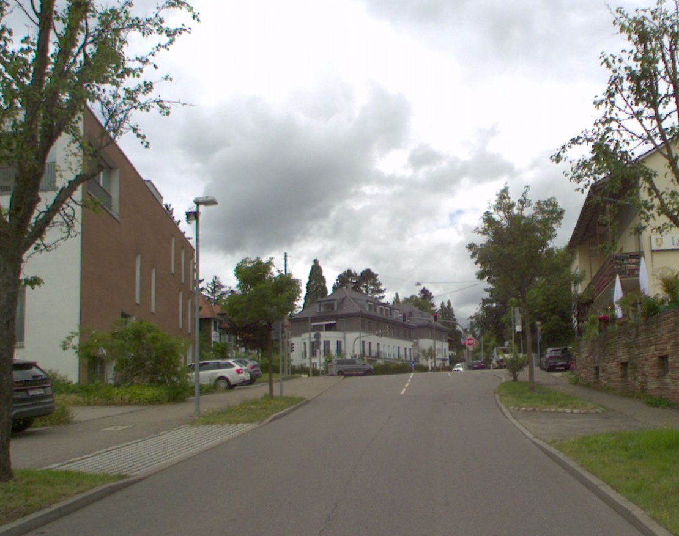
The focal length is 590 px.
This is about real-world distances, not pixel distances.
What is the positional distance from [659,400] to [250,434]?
10.0 metres

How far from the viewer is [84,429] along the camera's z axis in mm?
13982

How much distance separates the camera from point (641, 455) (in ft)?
20.9

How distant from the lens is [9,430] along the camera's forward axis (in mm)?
7128

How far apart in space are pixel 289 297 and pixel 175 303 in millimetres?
23473

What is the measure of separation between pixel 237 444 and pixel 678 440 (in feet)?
24.1

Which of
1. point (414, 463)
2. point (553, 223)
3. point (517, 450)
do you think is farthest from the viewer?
point (553, 223)

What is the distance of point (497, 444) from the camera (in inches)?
359

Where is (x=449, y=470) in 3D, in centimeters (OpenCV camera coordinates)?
(143, 256, 723)

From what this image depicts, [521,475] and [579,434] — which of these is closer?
[521,475]

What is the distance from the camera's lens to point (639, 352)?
52.9ft

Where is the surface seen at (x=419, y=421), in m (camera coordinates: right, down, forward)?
(1.82, 3.35, 12.70)

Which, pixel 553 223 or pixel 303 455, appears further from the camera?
pixel 553 223

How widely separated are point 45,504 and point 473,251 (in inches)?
558

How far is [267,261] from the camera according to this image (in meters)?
18.9

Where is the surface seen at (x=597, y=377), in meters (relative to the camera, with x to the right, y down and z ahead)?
(9.58, 3.94, 20.56)

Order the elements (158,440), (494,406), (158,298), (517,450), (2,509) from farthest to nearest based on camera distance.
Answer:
(158,298) → (494,406) → (158,440) → (517,450) → (2,509)

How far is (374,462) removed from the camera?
7986 millimetres

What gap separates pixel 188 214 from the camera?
1758 centimetres

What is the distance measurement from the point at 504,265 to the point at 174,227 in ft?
90.7

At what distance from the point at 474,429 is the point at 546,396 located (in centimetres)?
554

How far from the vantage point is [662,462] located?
5794mm

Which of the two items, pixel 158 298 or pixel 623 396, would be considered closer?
pixel 623 396
